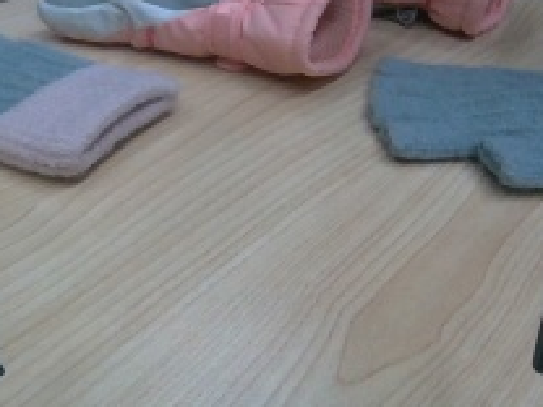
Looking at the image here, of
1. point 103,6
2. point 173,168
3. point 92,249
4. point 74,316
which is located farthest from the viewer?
point 103,6

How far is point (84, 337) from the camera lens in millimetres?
159

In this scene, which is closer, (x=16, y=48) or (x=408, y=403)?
(x=408, y=403)

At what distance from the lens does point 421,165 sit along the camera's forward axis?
0.796 ft

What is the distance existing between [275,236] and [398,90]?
11.6cm

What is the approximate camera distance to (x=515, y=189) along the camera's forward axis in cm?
23.2

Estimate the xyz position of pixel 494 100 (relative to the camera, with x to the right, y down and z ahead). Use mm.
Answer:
(100, -46, 271)

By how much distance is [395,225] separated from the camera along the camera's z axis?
0.687ft

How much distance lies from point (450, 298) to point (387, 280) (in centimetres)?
1.9

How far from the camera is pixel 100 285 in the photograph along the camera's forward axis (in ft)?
0.579

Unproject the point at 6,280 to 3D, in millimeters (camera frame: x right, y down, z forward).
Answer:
(-86, 25, 175)

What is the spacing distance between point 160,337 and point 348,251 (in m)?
0.072

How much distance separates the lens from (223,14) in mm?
293

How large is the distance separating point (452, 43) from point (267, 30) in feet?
0.439

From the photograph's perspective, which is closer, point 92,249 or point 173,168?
point 92,249

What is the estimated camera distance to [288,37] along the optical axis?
10.73 inches

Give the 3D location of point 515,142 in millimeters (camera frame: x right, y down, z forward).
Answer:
(97, -24, 242)

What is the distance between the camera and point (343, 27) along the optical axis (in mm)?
314

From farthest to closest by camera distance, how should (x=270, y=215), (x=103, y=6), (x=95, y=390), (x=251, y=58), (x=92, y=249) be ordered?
1. (x=103, y=6)
2. (x=251, y=58)
3. (x=270, y=215)
4. (x=92, y=249)
5. (x=95, y=390)

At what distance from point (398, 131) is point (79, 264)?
0.470ft

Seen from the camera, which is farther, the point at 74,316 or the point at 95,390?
the point at 74,316

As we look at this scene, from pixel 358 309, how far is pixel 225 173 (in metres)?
0.085

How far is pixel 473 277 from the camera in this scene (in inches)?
7.45
